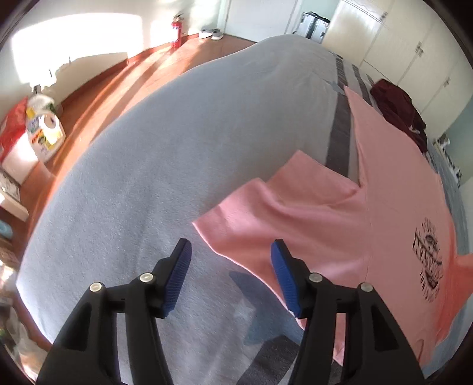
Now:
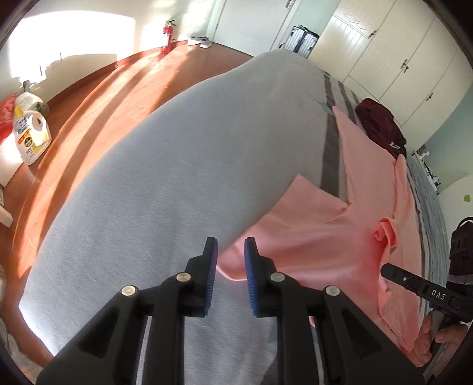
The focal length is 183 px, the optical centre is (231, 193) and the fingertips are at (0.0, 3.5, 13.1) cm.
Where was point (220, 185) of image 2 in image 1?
[201, 162]
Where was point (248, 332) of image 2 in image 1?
[219, 329]
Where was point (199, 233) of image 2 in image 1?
[172, 212]
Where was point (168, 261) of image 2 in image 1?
[137, 240]
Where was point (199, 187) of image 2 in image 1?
[178, 164]
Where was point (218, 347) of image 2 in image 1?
[185, 341]
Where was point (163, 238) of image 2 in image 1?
[134, 216]
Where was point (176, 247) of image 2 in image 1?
[147, 226]
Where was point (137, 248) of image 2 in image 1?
[110, 225]
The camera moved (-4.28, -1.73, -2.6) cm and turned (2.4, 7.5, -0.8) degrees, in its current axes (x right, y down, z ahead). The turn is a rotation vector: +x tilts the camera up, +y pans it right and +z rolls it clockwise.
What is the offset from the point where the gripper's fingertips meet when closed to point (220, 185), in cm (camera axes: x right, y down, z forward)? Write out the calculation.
Same point in image 1: (201, 162)
Lens distortion: small
Without the rotation = (201, 162) rotated by (-2.4, -7.5, 0.8) degrees = (176, 168)
Parallax in x = 176 − 220 = -44 px
Pixels from centre = 176 − 231 = -55 px
Depth = (focal length × move right − pixels from centre × move ahead) ÷ parallax = (183 × (-4.28) − (-55) × (-2.6)) ÷ (-44) = (-783.24 − 143) ÷ (-44) = -926.24 ÷ (-44) = 21.1 cm
Right of the camera = (x − centre x) × depth ÷ focal length = (220 − 231) × 21.1 ÷ 183 = -1.3 cm
Down from the camera = (y − centre y) × depth ÷ focal length = (185 − 193) × 21.1 ÷ 183 = -0.9 cm
From the fingertips = (right, down, depth) − fingertips = (-1.3, -0.9, 21.1) − (0.0, 3.5, 13.1) = (-1.3, -4.4, 8.0) cm
Between the fingers? no
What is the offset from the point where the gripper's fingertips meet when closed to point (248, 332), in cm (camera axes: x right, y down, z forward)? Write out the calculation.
Same point in image 1: (219, 329)
Lens distortion: too large to triangulate
Depth by eye ≈ 13.9 cm
Right of the camera ≈ 1.7 cm
Down from the camera ≈ 13.4 cm
From the fingertips = (right, down, depth) − fingertips = (1.7, 13.4, 13.9) − (0.0, 3.5, 13.1) = (1.7, 9.9, 0.8) cm
Between the fingers? no
